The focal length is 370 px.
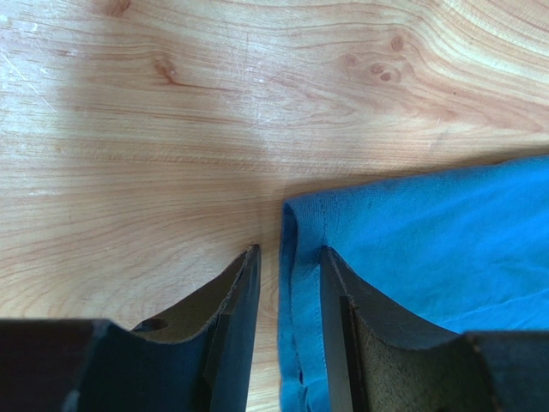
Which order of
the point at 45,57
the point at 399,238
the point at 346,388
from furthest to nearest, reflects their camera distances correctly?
1. the point at 399,238
2. the point at 45,57
3. the point at 346,388

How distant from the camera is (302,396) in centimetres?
21.2

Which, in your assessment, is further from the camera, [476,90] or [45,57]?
[476,90]

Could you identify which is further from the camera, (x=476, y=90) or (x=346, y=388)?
(x=476, y=90)

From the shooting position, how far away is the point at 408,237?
17.7 cm

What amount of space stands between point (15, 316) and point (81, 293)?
0.072 ft

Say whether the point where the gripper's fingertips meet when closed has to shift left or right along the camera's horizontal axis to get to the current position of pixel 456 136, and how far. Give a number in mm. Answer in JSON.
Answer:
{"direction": "right", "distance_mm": 74}

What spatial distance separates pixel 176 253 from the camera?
14.1 centimetres

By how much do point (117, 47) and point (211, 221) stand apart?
64 millimetres

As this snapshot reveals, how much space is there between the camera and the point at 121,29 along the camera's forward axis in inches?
3.90

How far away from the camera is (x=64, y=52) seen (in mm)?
97

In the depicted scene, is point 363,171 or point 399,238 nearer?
point 363,171

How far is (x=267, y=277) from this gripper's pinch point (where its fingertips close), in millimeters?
21

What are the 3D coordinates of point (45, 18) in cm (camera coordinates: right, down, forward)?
(-5.6, -4.6, 9.3)

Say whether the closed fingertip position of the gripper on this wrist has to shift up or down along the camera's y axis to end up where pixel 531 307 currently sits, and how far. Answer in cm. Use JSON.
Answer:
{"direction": "down", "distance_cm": 5.4}

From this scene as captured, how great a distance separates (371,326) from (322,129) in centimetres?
8.1

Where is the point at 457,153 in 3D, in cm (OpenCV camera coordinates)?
(8.4, -2.4, 16.4)

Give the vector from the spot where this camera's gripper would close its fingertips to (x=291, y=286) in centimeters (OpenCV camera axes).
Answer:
(0.1, 1.6, 1.5)

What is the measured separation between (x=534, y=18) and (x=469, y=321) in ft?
0.573

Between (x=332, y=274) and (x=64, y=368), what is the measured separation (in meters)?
0.089

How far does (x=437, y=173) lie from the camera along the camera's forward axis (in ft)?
0.537

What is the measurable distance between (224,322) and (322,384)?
0.527 feet

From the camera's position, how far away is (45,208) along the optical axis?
0.116 meters

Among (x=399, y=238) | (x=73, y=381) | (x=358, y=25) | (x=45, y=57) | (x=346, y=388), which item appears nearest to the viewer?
(x=73, y=381)

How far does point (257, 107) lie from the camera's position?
0.122m

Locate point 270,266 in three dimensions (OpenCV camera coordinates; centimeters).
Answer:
(-0.1, 2.6, 16.1)

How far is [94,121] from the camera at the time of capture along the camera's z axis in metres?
0.108
